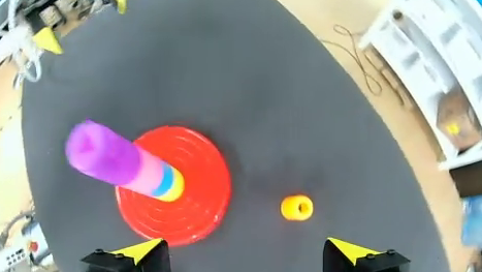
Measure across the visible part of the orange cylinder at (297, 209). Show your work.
Actual size ≈ 3.3 cm
Edge pixels: (297, 194), (297, 220)
Size in pixels = 220 - 194 = 26 px
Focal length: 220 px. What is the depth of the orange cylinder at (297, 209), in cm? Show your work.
Distance = focal length × actual size / size in pixels = 220 × 3.3 / 26 = 27.9 cm
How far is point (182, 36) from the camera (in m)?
0.351
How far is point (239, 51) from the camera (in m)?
0.354
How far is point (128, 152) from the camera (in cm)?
13.5
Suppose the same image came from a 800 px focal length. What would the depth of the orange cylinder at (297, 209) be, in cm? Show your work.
Distance = focal length × actual size / size in pixels = 800 × 3.3 / 26 = 101.5 cm
